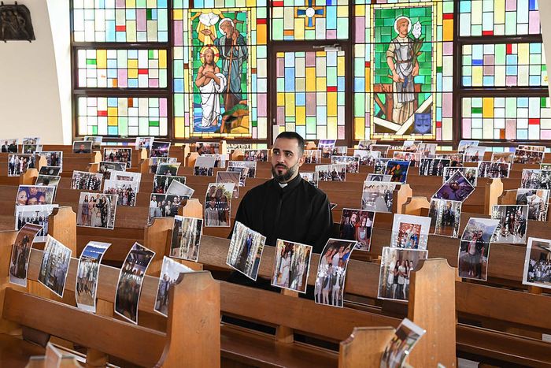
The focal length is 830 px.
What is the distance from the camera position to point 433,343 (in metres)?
2.91

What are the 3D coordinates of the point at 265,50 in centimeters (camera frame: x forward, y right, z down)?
(1470, -17, -235)

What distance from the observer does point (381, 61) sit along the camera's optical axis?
1438 centimetres

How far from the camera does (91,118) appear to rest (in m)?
15.4

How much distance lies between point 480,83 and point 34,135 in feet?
26.2

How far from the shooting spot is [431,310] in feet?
9.57

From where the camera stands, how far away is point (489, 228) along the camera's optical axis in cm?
386

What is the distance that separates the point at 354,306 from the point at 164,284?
5.13 ft

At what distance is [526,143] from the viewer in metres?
13.9

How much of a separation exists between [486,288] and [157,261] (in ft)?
5.54

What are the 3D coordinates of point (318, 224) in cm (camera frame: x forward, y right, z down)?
(473, 24, 23)

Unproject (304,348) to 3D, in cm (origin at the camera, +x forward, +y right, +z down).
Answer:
(368, 13, 73)

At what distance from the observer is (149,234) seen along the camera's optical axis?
4.31 meters

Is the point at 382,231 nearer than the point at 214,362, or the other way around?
the point at 214,362

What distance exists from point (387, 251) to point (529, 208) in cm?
229

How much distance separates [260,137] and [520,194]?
9.75 metres

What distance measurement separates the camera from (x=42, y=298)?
12.1 feet

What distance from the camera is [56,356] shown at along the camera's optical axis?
73.1 inches

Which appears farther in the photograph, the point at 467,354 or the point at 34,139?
the point at 34,139

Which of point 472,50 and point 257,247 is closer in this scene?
point 257,247

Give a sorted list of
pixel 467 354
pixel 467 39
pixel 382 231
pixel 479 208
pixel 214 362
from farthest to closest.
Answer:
pixel 467 39
pixel 479 208
pixel 382 231
pixel 467 354
pixel 214 362

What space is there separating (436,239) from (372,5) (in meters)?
10.8

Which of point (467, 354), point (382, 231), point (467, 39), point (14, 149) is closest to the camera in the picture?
point (467, 354)
